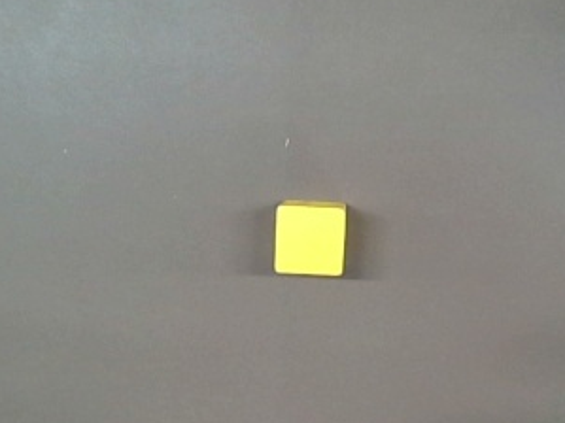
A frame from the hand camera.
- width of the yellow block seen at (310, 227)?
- Roughly 1.9 inches
